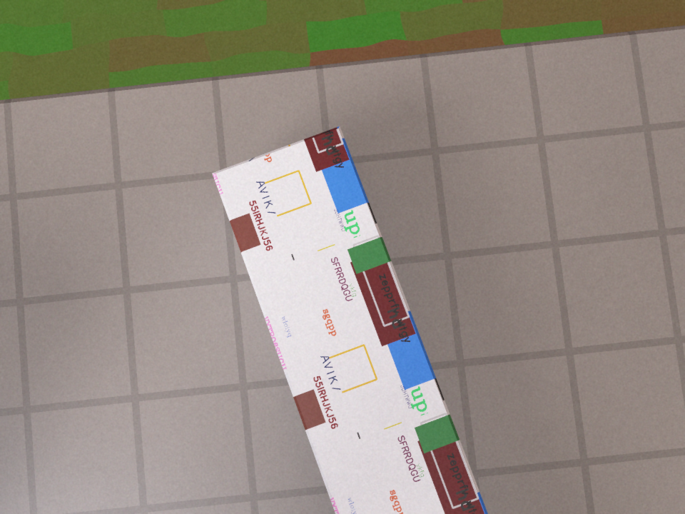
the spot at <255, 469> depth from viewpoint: 381 mm
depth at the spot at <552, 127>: 395 mm
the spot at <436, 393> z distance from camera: 346 mm
